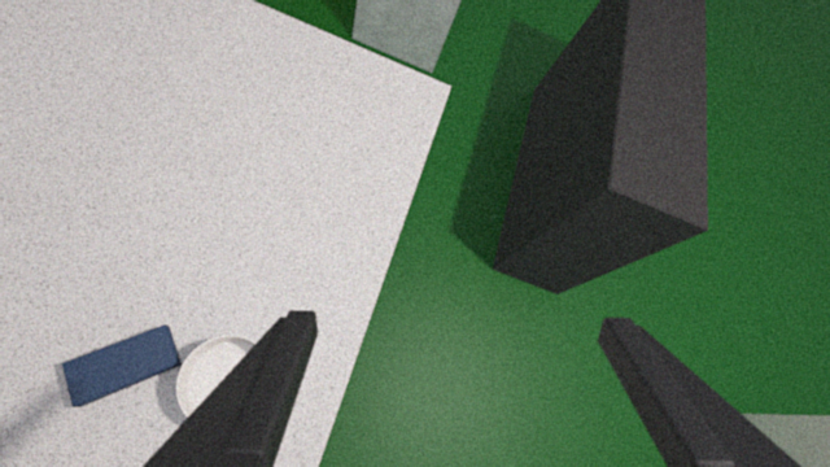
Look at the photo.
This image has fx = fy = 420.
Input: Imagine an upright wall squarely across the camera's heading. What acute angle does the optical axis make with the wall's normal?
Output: 64°.
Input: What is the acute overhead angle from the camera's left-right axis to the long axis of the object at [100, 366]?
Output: 27°.
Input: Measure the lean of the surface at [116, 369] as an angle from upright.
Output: 90°.
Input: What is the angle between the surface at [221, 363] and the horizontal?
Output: 0°.
